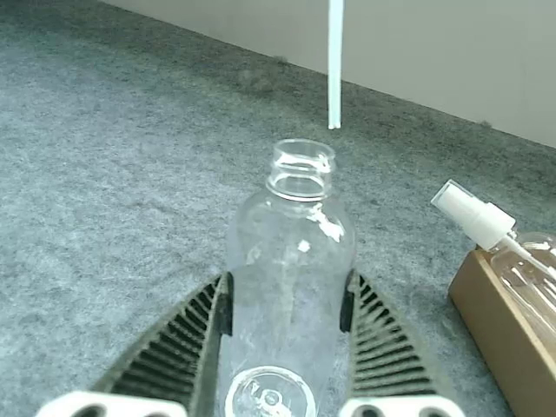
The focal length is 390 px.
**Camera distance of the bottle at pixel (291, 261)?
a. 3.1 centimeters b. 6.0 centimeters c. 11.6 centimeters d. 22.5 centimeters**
c

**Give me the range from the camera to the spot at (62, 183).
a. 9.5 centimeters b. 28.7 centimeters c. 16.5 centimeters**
b

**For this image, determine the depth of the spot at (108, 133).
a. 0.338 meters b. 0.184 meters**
a

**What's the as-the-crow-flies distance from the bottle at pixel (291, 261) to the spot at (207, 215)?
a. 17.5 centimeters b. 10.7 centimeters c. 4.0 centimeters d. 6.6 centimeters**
a

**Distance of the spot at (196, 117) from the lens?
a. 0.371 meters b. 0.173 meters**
a

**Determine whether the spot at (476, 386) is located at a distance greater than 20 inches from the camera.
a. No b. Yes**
a

